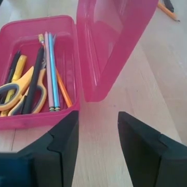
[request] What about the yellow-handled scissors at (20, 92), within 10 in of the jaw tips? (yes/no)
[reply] Yes
